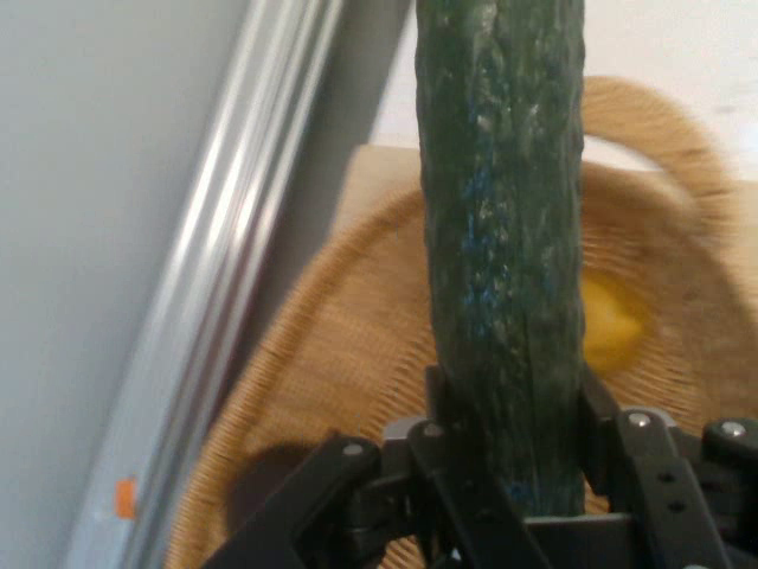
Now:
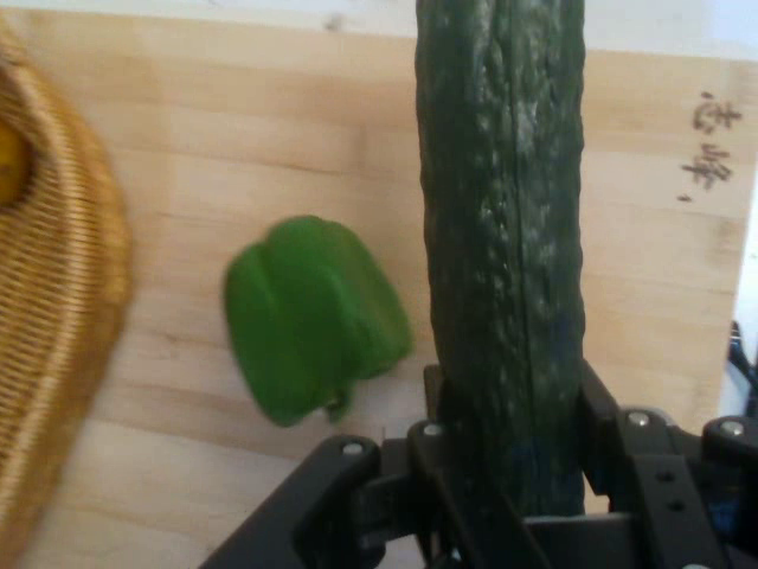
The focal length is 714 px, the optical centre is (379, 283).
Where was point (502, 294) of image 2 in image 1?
moved
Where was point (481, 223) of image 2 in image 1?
moved
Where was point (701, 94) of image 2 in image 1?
out of view
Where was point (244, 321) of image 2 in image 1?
out of view
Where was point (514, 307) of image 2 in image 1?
moved
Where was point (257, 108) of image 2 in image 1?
out of view
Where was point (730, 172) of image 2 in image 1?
out of view
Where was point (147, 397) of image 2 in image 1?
out of view
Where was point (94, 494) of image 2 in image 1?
out of view
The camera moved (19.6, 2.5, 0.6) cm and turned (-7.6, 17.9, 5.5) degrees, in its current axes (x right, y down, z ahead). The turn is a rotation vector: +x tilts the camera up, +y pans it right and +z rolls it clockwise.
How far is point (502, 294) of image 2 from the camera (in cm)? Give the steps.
Match in image 1: it moved, so can't triangulate
Depth by eye ≈ 14.8 cm
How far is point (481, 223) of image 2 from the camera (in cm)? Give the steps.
Match in image 1: it moved, so can't triangulate
Depth by eye ≈ 14.6 cm
